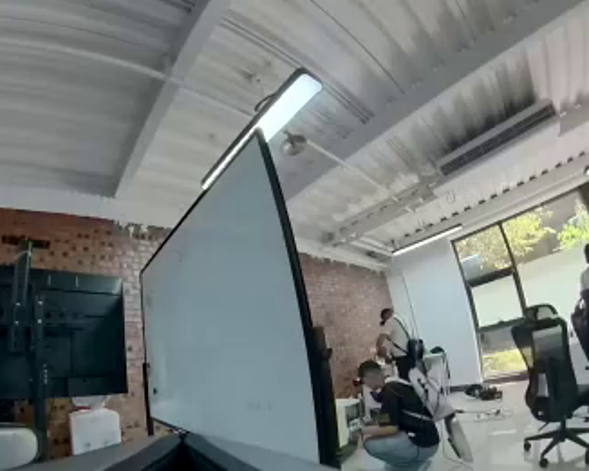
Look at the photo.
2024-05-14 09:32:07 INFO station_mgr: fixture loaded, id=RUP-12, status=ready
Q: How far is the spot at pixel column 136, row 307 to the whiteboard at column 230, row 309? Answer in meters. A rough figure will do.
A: 1.3
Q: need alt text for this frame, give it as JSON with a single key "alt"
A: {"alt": "Tilted view of a workspace with a large whiteboard, brick walls and a white corrugated ceiling"}
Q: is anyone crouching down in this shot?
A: Yes, a person in a dark top is crouching to the right of the board.
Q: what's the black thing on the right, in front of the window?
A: an office chair
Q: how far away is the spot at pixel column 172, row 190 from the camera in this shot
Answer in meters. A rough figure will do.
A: 2.4
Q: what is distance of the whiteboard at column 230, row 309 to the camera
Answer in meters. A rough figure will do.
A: 0.7
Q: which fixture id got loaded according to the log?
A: The loaded fixture id is RUP-12.
